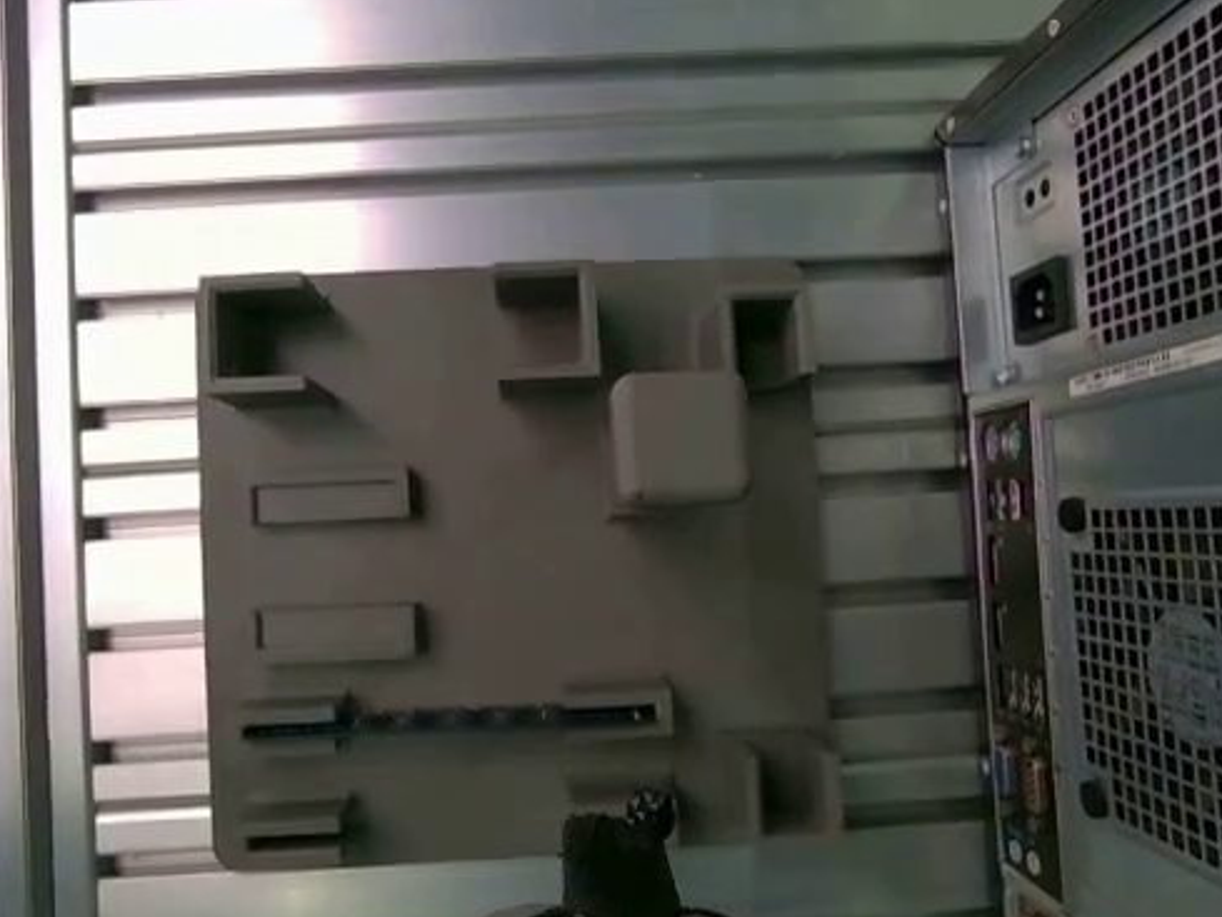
Prompt: will need to grip the pale grey moulded tray located at (483,563), how wide is it
(Unit: inches) Round it. Say it as you would aloud.
Response: nine inches

Prompt: what depth is the pale grey moulded tray located at (483,563) at
(Unit: inches) Round it. Say it as you would aloud.
Response: fourteen inches

Prompt: The slatted metal table located at (508,138) or the black computer case located at (1155,361), farther from camera?
Response: the slatted metal table

Prompt: Not the pixel distance, the real one: how far is the black computer case located at (1155,361) from the pale grey moulded tray located at (483,563), in inches? Round it. Say it as you would aloud.
Response: eight inches

